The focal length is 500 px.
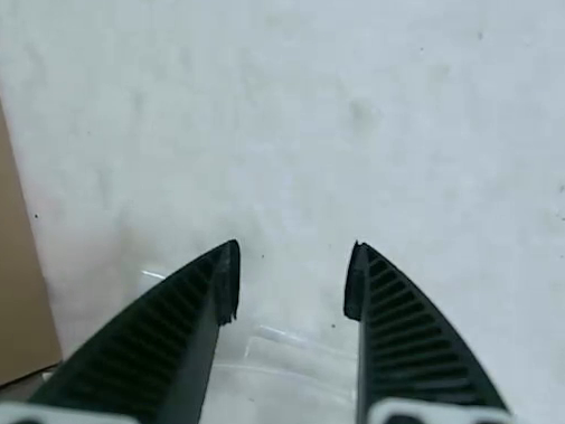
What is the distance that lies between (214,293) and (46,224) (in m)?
0.09

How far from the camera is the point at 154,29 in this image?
7.79 inches

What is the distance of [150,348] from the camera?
98 millimetres

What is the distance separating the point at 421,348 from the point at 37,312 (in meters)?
0.13

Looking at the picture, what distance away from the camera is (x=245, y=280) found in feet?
0.59

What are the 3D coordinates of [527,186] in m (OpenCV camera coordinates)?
(0.089, -0.009, 0.186)

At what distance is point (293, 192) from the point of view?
18.6 centimetres

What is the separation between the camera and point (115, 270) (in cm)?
18.1

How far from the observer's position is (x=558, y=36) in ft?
0.65

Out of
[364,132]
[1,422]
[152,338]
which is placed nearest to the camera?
[1,422]

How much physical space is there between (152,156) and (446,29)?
0.12m

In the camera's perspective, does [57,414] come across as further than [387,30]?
No

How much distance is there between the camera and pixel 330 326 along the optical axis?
17.7 centimetres

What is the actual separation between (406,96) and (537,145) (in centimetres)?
5.1

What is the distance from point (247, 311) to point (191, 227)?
0.04 m

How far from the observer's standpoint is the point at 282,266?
7.13 inches

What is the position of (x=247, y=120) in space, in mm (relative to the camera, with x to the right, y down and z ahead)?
(-13, -35, 191)

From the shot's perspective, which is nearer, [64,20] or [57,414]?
[57,414]

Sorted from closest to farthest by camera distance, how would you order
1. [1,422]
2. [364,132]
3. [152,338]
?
[1,422], [152,338], [364,132]

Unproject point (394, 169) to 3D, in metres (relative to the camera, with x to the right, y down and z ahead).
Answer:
(0.041, -0.016, 0.187)

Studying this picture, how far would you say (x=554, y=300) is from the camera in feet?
0.59

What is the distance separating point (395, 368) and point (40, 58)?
178mm
